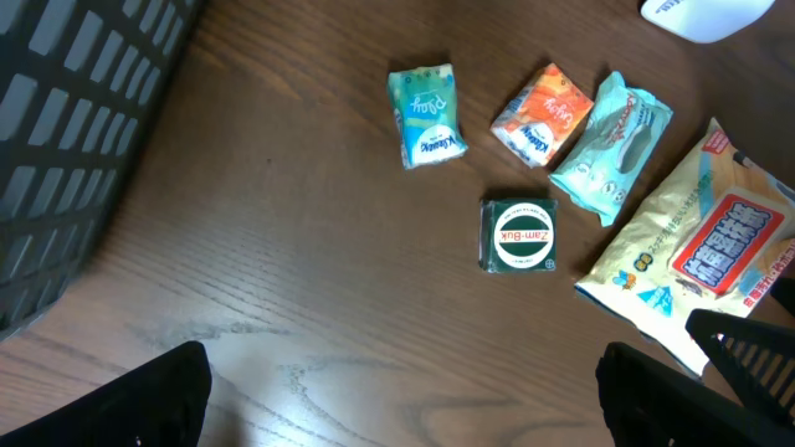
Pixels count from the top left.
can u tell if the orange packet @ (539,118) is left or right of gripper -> Right
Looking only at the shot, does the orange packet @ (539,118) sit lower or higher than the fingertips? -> Higher
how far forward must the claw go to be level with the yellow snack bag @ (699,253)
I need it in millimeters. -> ~230 mm
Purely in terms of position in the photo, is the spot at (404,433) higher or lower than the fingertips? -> Lower
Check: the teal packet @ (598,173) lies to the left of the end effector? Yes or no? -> No
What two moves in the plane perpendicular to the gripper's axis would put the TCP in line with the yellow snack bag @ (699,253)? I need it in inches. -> Right: 10.2 in, down: 4.1 in
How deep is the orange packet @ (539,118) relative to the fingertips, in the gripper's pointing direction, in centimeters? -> ~26.5 cm
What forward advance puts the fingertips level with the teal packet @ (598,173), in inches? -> ~10.0 in
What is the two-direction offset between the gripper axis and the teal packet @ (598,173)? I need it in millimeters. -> Right: 167 mm, down: 38 mm
